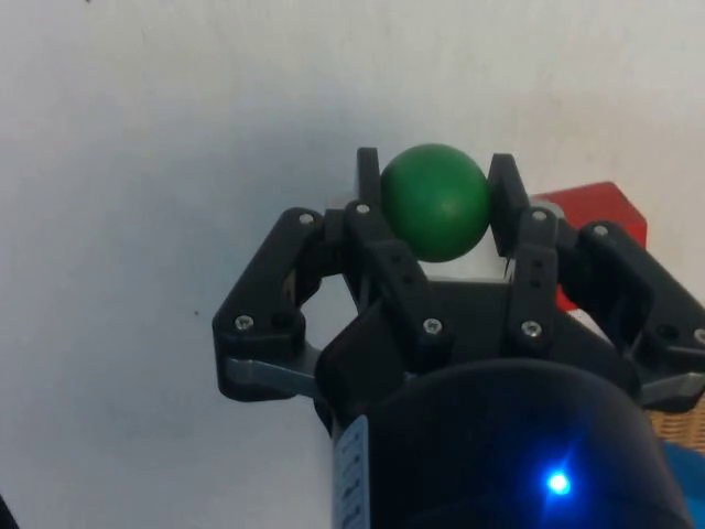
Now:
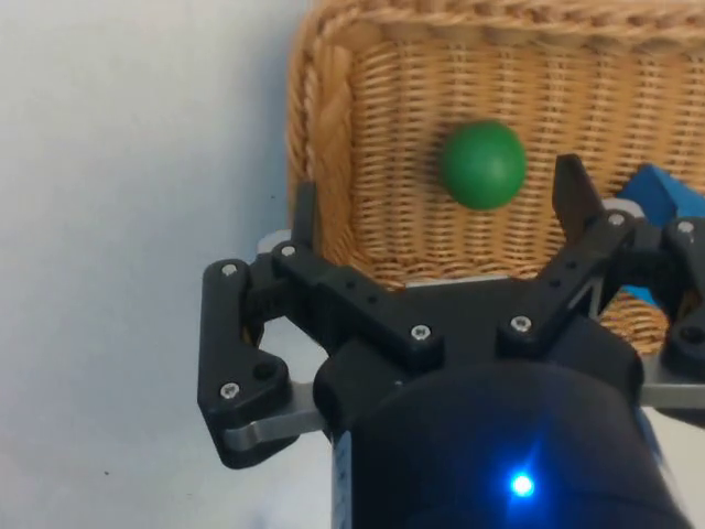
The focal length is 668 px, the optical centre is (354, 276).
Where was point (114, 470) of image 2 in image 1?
out of view
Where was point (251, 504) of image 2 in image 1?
out of view
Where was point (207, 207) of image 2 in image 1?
[301, 483]
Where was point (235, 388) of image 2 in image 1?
moved
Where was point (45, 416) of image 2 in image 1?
out of view
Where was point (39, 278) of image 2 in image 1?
out of view
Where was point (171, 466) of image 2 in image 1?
out of view
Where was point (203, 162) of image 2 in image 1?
[297, 456]
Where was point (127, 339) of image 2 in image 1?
out of view
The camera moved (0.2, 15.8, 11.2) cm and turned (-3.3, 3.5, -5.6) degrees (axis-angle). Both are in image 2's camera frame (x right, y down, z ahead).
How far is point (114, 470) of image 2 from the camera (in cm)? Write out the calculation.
Match in image 1: out of view, so can't triangulate
Depth ≈ 52.3 cm
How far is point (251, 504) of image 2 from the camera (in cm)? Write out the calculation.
Match in image 1: out of view, so can't triangulate
Depth ≈ 55.3 cm
